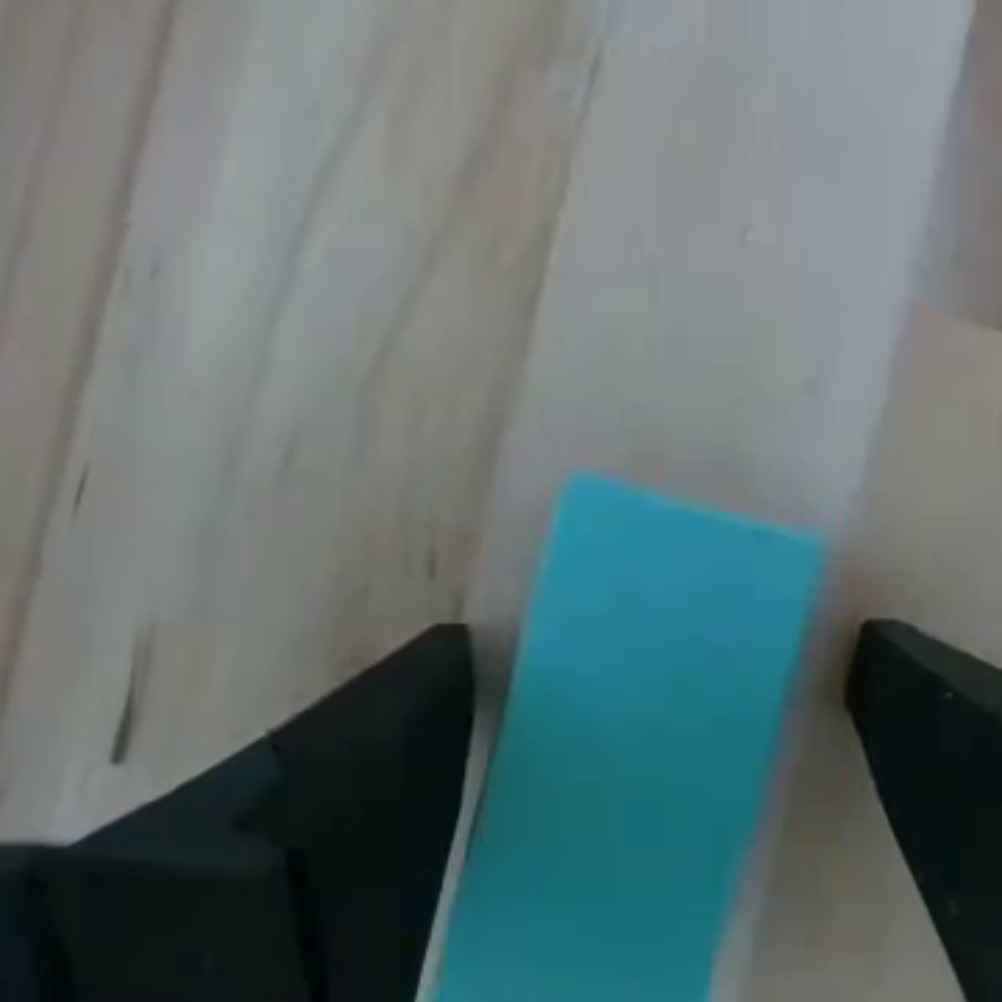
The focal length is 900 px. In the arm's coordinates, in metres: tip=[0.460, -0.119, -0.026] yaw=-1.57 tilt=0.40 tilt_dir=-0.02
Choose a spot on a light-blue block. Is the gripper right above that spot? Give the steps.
Light-blue block: at (633, 727)
Where the gripper would land: (677, 660)
Gap right in the picture ≈ -0.007 m
Gap up in the picture ≈ -0.001 m
Picture right, in the arm's axes = (cos(yaw), sin(yaw)) = (cos(-1.57), sin(-1.57)) = (0.001, -1.000)
Picture up, in the arm's axes = (-sin(yaw), cos(yaw)) = (1.000, 0.001)
Move = gap right * picture right + gap up * picture up = -0.007 * (0.001, -1.000) + (-0.001) * (1.000, 0.001) = (-0.001, 0.007) m
Goal = tip + move = (0.460, -0.119) + (-0.001, 0.007) = (0.459, -0.112) m
Distance to move = sqrt((-0.001)^2 + 0.007^2) = 0.007 m
Lined up (within 0.02 m)? 0.007 < 0.02, so yes
